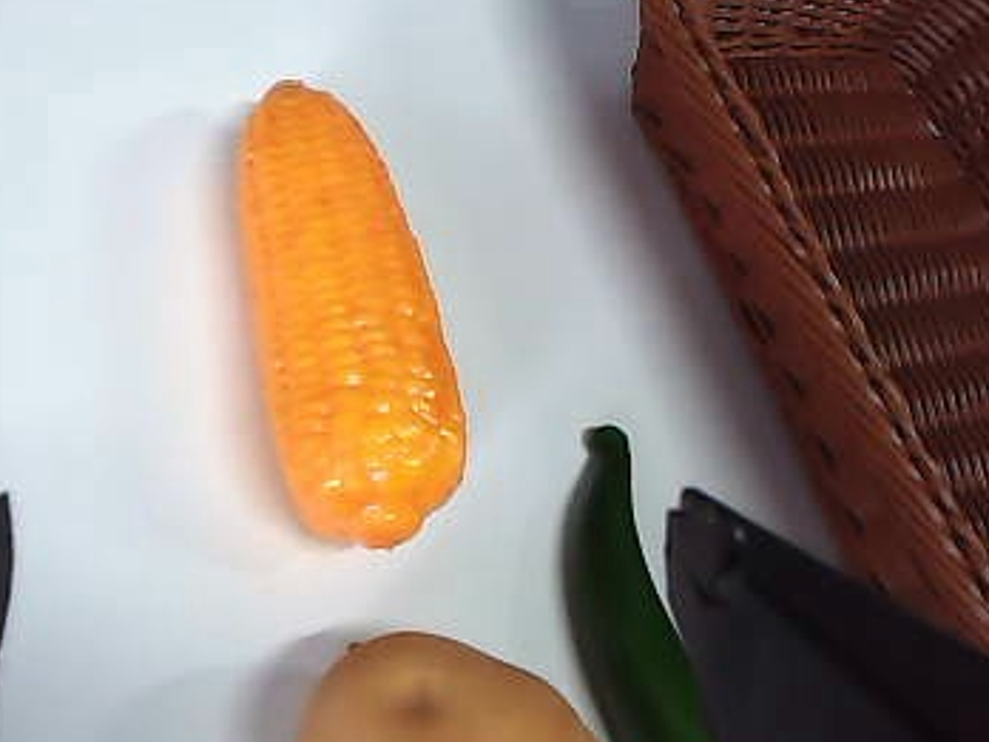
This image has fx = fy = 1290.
What's the fingertip-to-target distance if the target is the basket at (976, 268)? A rough figure will do. Don't use digits. thirty-seven centimetres
Moving forward 37 centimetres along where it's aimed, does the hand stay short of the ridged orange-yellow corn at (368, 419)? no
